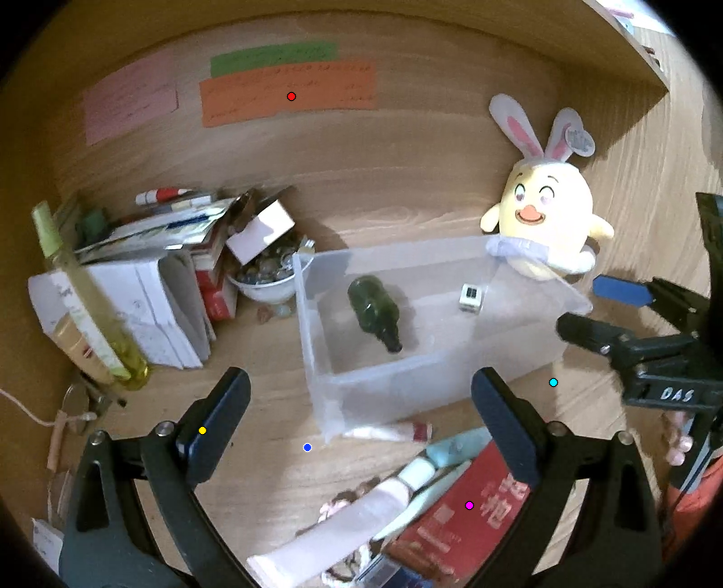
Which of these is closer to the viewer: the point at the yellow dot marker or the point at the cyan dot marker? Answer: The nearer one is the point at the yellow dot marker.
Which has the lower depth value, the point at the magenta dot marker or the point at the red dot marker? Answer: The point at the magenta dot marker is closest.
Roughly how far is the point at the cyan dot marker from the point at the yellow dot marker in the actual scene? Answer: 307 mm or so.
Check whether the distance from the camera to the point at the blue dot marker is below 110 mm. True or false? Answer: False.
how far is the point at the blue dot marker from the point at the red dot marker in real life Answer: Roughly 357 mm.
